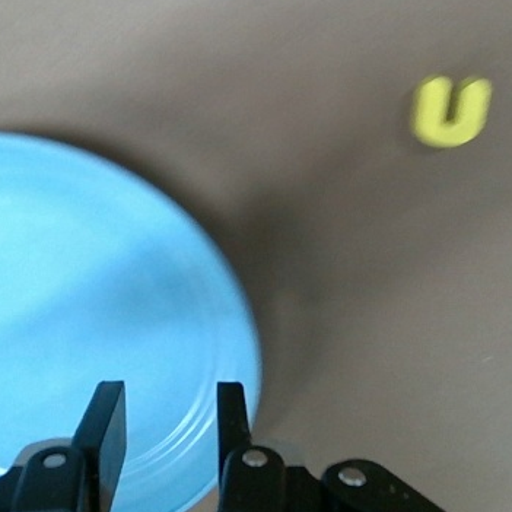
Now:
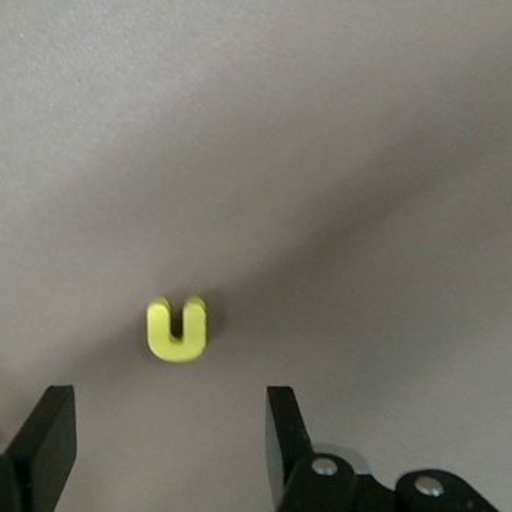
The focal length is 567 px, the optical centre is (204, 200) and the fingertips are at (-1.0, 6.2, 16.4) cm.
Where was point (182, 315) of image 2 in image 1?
[458, 96]
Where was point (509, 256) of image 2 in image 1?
out of view
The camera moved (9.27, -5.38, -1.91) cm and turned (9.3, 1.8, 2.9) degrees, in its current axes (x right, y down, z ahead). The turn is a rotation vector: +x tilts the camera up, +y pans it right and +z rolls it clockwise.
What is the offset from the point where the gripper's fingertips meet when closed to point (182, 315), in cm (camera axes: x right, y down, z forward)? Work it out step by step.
Match in image 1: (458, 96)
Lens distortion: small
Without the rotation = (458, 96) rotated by (-9.3, -1.8, -2.9) degrees = (430, 178)
Shift in x = 430 - 182 = 248 px
Pixels from centre = 430 - 204 = 226 px
Depth = (focal length * move right - pixels from centre * move ahead) / shift = (567 * 9.27 - 226 * (-1.91)) / 248 = (5256.09 - (-431.66)) / 248 = 5687.75 / 248 = 22.9 cm
Right of the camera = (x - centre x) * depth / focal length = (182 - 204) * 22.9 / 567 = -0.9 cm
Down from the camera = (y - centre y) * depth / focal length = (315 - 200) * 22.9 / 567 = 4.6 cm
From the fingertips = (right, down, depth) - fingertips = (-0.9, 4.6, 22.9) - (-1.0, 6.2, 16.4) = (0.1, -1.6, 6.5) cm
If I closed now, would that point be between the fingertips? no
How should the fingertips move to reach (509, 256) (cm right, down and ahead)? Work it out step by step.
Match in image 1: out of view, so can't triangulate
Depth by eye: about 22.8 cm
Right of the camera = (x - centre x) * depth / focal length = (509 - 204) * 22.8 / 567 = 12.3 cm
Down from the camera = (y - centre y) * depth / focal length = (256 - 200) * 22.8 / 567 = 2.3 cm
From the fingertips = (right, down, depth) - fingertips = (12.3, 2.3, 22.8) - (-1.0, 6.2, 16.4) = (13.3, -3.9, 6.4) cm
If I closed now, would that point be between the fingertips? no
